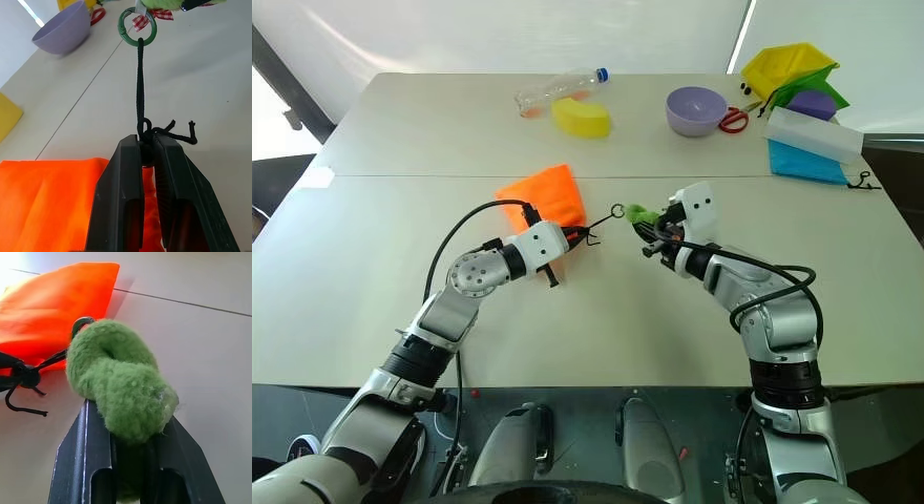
What distance is point x=61, y=302 from the camera at?
[A] 51.9cm [B] 240.8cm [C] 24.1cm [D] 111.8cm
[C] 24.1cm
Now find how far point x=96, y=418 is from the fluffy green pompom at x=119, y=380.
1.2cm
How far from the camera would you say point x=126, y=493 is?
[A] 6.8cm [B] 16.8cm [C] 4.4cm [D] 10.7cm
[A] 6.8cm
